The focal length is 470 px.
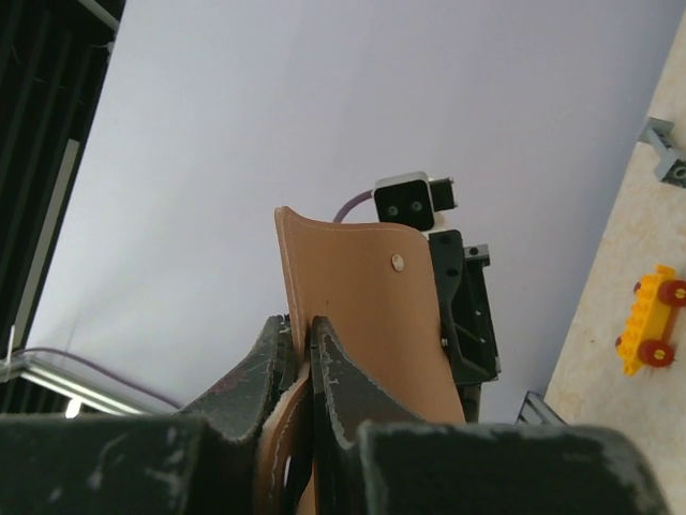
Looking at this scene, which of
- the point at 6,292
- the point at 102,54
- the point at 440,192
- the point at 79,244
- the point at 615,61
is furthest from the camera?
the point at 102,54

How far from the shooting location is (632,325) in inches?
19.85

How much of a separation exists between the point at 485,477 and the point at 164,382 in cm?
92.2

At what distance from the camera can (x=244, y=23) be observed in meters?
0.825

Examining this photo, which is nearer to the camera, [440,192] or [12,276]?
[440,192]

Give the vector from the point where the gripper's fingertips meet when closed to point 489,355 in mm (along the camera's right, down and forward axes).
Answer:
(100, 37, 134)

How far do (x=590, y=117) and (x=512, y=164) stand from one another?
0.140 meters

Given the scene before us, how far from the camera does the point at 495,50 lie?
0.784m

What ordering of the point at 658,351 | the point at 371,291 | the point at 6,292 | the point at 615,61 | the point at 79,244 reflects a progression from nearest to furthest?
the point at 371,291 → the point at 658,351 → the point at 615,61 → the point at 79,244 → the point at 6,292

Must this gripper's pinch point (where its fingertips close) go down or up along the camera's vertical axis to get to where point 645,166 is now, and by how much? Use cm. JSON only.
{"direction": "up", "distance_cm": 14.6}

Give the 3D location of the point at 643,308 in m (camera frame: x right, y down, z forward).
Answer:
(0.311, 0.053, 0.496)

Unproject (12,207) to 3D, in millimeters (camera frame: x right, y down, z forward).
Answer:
(-1509, -227, 2010)

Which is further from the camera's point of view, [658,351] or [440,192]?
[658,351]

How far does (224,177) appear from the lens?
83.5 centimetres

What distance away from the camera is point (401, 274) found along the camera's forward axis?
181 mm

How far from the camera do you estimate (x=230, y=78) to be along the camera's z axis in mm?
830

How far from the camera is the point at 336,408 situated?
0.077m

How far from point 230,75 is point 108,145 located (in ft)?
0.892

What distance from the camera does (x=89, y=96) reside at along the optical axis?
2277mm

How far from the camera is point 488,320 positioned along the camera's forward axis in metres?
0.292

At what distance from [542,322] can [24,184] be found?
7.249ft

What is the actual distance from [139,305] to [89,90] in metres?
1.920

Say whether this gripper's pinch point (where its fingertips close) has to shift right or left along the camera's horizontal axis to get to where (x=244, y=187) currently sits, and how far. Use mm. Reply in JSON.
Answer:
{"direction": "left", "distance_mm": 166}

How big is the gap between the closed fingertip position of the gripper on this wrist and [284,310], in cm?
69.0

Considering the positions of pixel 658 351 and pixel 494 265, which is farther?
pixel 494 265

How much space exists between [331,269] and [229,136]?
2.452ft

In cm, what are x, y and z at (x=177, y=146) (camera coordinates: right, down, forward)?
(-30.8, -20.6, 84.4)
